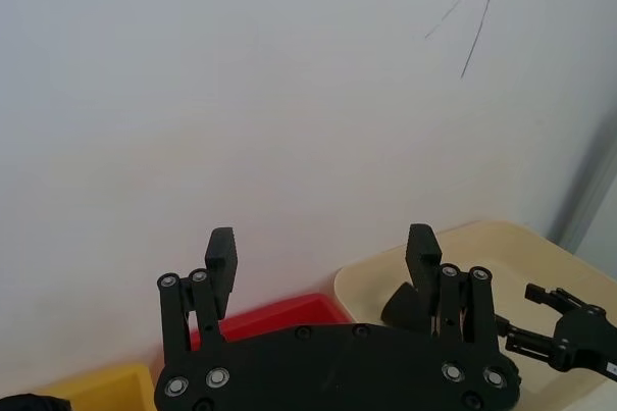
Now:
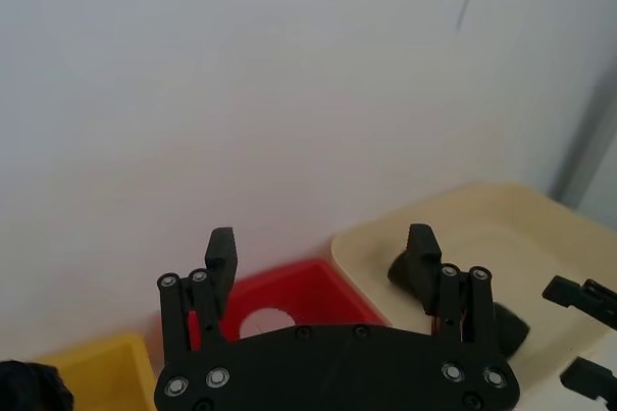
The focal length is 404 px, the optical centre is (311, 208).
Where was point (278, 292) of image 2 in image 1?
[280, 325]
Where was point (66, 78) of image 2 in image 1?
[94, 128]
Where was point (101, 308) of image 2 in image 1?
[110, 338]
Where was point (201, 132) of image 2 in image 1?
[214, 175]
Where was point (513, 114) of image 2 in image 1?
[513, 156]
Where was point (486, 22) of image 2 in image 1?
[488, 73]
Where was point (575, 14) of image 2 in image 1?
[574, 64]
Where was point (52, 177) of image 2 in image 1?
[74, 218]
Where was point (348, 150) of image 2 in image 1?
[352, 191]
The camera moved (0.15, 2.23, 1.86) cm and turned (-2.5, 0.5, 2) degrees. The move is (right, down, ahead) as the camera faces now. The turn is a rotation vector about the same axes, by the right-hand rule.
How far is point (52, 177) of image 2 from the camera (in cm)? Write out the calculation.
Same point in image 1: (74, 218)
Lens distortion: small
Corrected for the turn = (74, 218) rotated by (2.5, -0.5, -2) degrees = (70, 209)
Shift in y = 209 - 177 = 32 px
Pixels from centre = 209 - 208 = 1 px
Depth = (focal length · move down - pixels from centre · move ahead) / shift = (404 · 2.23 - 1 · 1.86) / 32 = (900.92 - 1.86) / 32 = 899.06 / 32 = 28.1 cm
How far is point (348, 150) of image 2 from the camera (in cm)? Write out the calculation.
Same point in image 1: (352, 191)
Lens distortion: small
Corrected for the turn = (352, 191) rotated by (2.5, -0.5, -2) degrees = (348, 172)
Shift in y = 172 - 150 = 22 px
Pixels from centre = 172 - 208 = -36 px
Depth = (focal length · move down - pixels from centre · move ahead) / shift = (404 · 2.23 - (-36) · 1.86) / 22 = (900.92 - (-66.96)) / 22 = 967.88 / 22 = 44.0 cm
